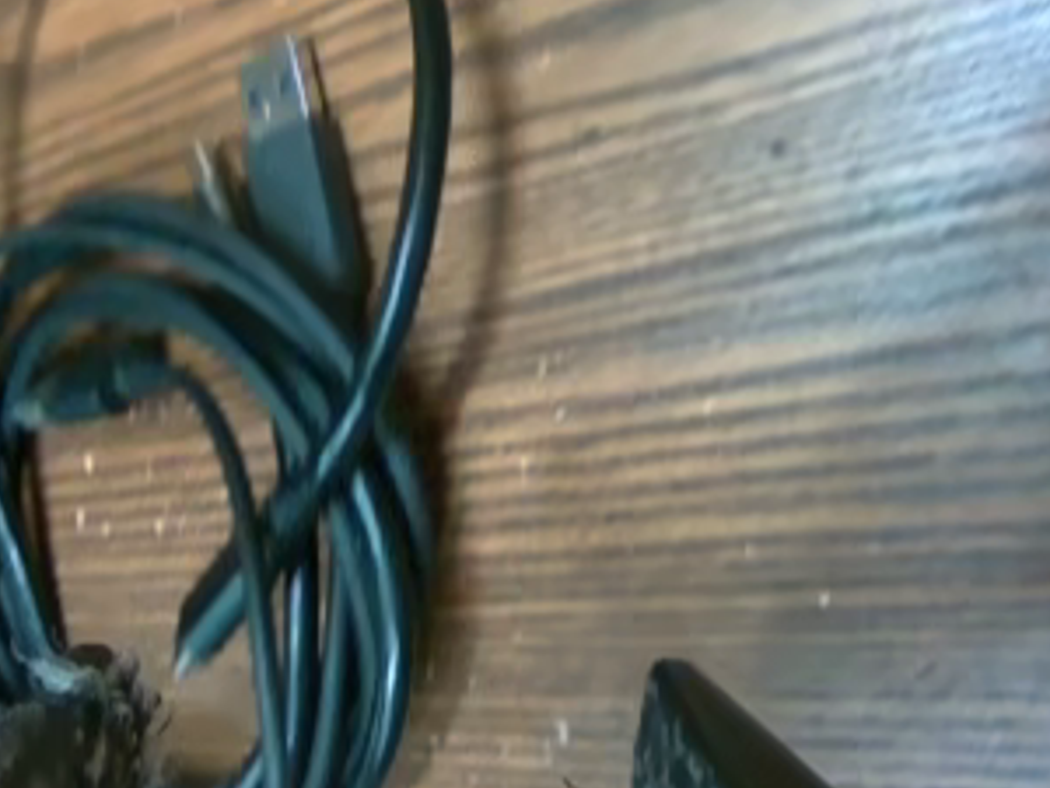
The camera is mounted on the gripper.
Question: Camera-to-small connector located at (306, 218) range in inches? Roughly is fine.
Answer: 7 inches

